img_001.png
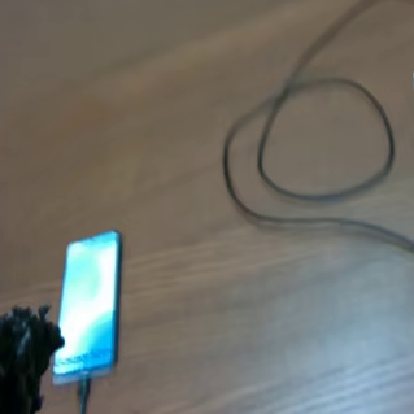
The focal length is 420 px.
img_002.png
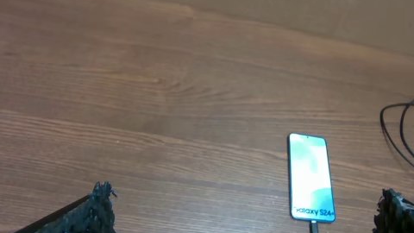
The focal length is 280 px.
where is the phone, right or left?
Right
